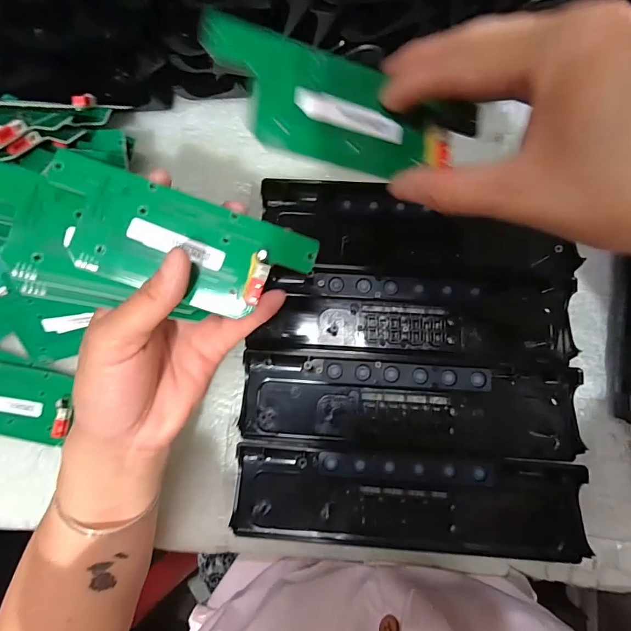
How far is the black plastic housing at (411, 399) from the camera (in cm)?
30.2
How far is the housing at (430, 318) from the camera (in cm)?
30.9
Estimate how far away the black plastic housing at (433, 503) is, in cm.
29.1
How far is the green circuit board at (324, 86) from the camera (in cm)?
18.3
